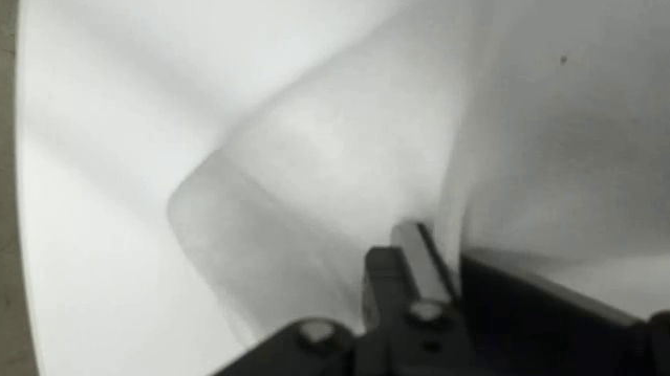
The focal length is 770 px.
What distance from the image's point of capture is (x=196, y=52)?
201 millimetres

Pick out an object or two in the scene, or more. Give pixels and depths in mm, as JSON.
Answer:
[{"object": "towel", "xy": [622, 96], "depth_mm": 165}]

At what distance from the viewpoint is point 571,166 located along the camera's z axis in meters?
0.165

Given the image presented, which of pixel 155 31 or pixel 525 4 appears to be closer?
pixel 525 4

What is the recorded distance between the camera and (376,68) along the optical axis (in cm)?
17.3

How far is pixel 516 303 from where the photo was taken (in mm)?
141

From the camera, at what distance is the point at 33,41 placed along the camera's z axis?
20.2 cm

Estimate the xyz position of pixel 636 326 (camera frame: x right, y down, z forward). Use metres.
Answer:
(0.048, 0.022, 0.125)

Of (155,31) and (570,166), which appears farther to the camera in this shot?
(155,31)

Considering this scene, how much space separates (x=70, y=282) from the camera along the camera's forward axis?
0.226 m

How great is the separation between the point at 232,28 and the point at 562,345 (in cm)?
11.4

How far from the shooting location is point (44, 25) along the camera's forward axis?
0.201 meters

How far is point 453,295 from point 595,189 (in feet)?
0.168

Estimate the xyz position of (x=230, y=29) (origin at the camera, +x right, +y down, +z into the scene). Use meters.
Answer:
(-0.027, -0.041, 0.198)

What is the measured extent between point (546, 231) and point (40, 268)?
5.76 inches

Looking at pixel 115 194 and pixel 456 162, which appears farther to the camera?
pixel 115 194

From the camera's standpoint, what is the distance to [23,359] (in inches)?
43.36

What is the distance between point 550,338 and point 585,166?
0.045 m
